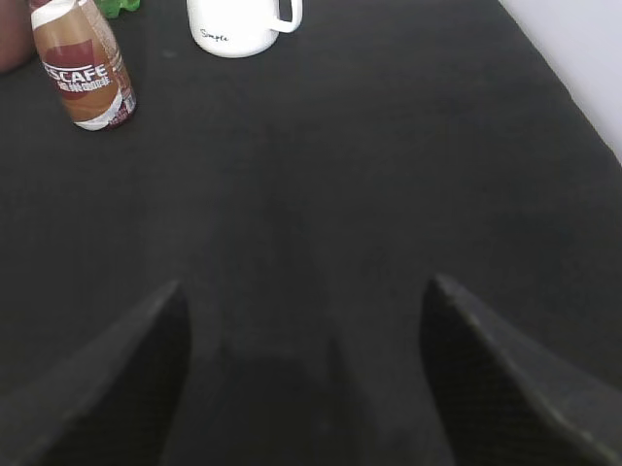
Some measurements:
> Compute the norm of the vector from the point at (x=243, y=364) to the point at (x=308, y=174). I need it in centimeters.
Around 15.0 cm
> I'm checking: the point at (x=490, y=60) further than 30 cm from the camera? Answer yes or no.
Yes
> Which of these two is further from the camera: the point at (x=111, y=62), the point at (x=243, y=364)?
The point at (x=111, y=62)
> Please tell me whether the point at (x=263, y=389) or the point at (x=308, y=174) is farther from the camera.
The point at (x=308, y=174)
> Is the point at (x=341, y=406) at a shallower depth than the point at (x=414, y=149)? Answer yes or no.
Yes
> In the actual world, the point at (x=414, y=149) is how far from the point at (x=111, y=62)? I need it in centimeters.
Around 23.7 cm
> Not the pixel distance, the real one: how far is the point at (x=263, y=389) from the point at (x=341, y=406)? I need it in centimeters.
Around 4.4 cm
